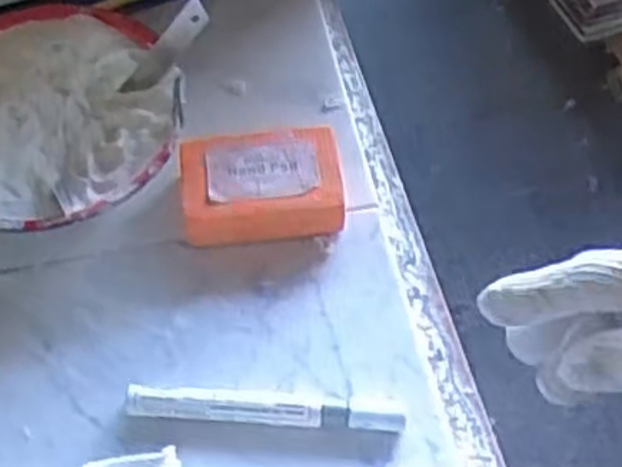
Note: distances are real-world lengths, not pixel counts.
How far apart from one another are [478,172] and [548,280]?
3.828 feet

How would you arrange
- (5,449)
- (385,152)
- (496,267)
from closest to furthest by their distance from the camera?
(5,449) → (385,152) → (496,267)

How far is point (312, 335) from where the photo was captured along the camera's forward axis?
20.43 inches

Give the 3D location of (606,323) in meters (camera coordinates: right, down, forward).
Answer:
(0.130, 0.039, 0.418)

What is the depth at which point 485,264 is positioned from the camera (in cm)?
150.3

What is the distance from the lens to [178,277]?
1.772 feet

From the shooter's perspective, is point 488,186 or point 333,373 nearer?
point 333,373

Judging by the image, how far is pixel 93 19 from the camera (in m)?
0.592

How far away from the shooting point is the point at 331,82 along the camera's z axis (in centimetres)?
63.1

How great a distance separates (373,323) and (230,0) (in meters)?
0.280

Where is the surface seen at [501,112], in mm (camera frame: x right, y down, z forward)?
(330, -211, 1629)

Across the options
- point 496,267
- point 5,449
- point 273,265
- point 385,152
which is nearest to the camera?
point 5,449

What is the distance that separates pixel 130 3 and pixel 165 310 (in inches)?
9.75

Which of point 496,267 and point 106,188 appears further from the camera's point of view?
point 496,267

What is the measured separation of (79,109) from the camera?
0.551 meters

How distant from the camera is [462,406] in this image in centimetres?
51.4

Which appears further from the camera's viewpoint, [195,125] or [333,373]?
[195,125]

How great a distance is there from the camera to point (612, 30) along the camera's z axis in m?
1.575

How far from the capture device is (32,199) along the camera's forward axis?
0.520 meters

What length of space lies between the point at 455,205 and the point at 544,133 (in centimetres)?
21.2

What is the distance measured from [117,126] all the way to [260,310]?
0.139m

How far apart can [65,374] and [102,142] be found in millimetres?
136

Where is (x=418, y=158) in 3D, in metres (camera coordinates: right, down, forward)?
(0.177, -0.124, 1.546)
